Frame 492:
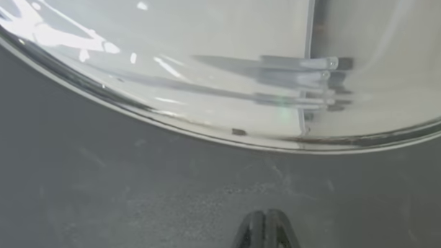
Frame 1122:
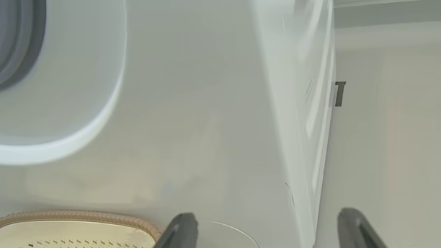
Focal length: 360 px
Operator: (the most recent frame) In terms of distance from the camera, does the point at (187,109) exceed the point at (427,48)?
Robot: no
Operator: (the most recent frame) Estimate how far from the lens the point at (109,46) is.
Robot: 273 mm
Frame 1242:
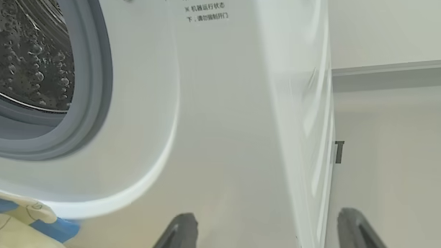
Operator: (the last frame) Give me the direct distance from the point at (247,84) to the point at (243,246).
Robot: 203 mm
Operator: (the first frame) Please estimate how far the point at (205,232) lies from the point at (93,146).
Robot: 51 mm
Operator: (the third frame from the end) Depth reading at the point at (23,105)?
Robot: 140 mm
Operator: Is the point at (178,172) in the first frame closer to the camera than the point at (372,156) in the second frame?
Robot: yes
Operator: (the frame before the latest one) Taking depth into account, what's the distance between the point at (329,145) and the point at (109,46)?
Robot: 420 mm
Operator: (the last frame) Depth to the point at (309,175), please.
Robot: 382 mm
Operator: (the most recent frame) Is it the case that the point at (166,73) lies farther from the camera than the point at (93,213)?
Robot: no
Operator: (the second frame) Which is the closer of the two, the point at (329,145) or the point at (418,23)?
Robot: the point at (329,145)
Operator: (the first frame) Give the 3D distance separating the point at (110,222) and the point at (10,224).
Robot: 30 mm
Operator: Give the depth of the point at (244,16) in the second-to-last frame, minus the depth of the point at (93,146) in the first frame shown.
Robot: 74 mm
